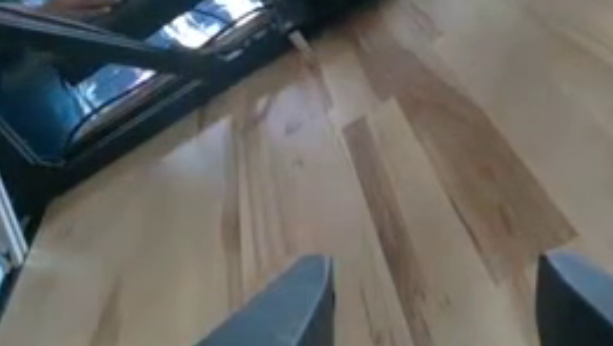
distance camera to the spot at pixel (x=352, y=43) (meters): 0.659
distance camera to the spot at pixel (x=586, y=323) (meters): 0.084
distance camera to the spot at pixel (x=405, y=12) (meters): 0.642
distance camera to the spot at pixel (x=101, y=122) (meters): 0.819
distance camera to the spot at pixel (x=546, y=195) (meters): 0.361
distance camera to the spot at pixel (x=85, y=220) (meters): 0.687
